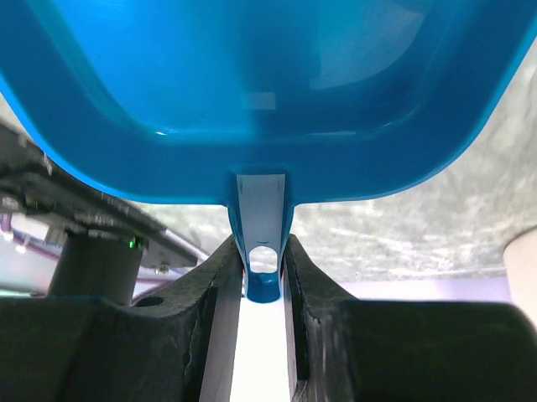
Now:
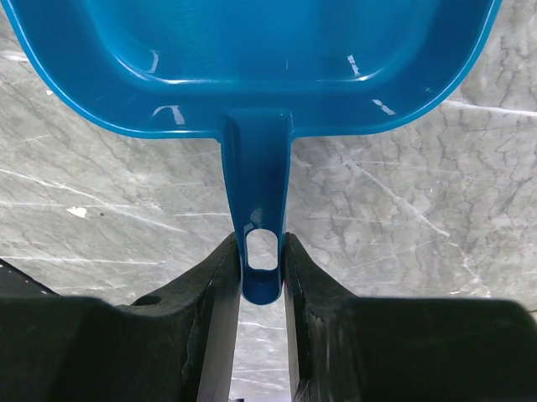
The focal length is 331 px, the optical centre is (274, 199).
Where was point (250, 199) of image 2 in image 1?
moved
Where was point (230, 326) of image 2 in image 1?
on the gripper
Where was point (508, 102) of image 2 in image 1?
out of view
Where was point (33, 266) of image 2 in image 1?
out of view
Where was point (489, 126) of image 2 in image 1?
out of view
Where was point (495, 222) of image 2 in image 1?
out of view
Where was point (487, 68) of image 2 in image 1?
out of view
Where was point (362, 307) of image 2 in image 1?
on the gripper
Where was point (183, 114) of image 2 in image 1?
moved
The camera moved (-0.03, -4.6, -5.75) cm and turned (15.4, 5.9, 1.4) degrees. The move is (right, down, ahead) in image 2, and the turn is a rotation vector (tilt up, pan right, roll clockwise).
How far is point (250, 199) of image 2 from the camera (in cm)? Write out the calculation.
Match in image 1: it moved, so can't triangulate
Estimated depth ~ 11.1 cm
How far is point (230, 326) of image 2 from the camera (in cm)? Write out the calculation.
Match in image 1: it moves with the camera, so can't triangulate
Estimated depth ~ 11.0 cm
